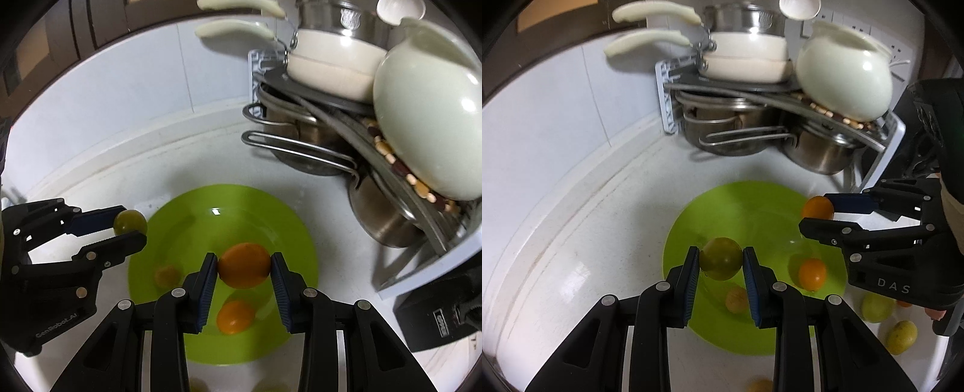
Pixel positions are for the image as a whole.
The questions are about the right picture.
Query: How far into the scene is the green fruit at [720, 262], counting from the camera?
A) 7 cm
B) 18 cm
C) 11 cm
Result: C)
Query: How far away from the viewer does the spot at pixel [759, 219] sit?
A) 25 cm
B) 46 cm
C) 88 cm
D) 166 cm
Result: A)
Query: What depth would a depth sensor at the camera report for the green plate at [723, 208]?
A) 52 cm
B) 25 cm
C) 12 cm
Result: B)
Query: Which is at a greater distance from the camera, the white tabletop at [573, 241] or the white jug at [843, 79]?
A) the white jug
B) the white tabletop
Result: B)
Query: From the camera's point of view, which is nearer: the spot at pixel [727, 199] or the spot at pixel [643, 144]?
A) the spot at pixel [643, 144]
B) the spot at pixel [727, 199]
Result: B)
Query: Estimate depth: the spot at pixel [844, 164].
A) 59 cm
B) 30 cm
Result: B)
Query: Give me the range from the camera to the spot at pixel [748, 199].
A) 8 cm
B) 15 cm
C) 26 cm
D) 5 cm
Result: C)
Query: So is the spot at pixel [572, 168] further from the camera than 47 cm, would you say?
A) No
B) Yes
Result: A)
